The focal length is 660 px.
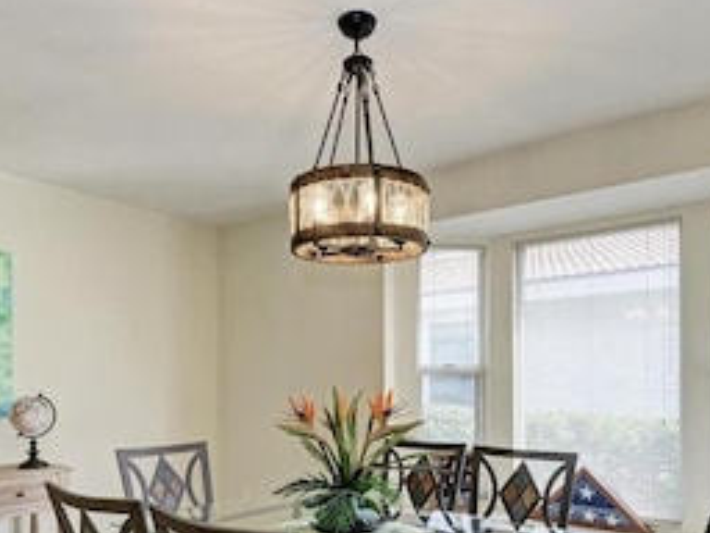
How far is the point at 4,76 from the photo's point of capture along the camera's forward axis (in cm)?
265

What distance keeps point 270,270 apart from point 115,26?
2.42 metres

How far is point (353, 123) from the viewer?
3.14 meters

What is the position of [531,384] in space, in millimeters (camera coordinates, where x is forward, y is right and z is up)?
(3749, 1020, -716)

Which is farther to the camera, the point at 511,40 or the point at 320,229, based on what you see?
the point at 511,40

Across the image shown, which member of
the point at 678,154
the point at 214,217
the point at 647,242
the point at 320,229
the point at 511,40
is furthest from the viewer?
the point at 214,217

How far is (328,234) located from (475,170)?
1880 mm

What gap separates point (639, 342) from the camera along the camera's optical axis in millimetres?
3435

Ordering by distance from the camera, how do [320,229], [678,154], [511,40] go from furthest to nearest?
[678,154] → [511,40] → [320,229]

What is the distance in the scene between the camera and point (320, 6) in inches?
86.7

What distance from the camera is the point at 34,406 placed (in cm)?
347

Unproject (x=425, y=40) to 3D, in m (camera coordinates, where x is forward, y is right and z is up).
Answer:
(2.41, 0.24, 0.73)

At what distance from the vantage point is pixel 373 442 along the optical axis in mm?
2324

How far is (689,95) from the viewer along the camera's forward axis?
2.88 m

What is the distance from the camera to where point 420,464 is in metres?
2.87

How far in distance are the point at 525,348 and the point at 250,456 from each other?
80.1 inches

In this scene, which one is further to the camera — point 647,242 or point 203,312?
point 203,312

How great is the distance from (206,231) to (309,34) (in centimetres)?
276

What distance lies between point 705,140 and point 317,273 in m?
2.29

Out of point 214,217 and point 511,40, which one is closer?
point 511,40

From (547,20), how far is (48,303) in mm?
3094

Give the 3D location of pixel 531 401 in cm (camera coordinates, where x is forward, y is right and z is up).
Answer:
(373, 102, -81)

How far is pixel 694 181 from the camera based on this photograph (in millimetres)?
3069
